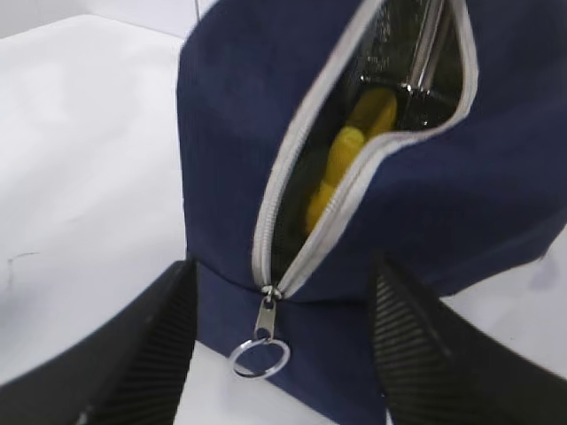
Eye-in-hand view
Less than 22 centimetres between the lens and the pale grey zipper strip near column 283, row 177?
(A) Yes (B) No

A

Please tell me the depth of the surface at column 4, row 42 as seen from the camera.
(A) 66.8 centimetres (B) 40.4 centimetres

A

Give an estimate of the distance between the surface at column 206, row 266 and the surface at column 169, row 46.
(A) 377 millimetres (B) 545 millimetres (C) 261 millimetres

B

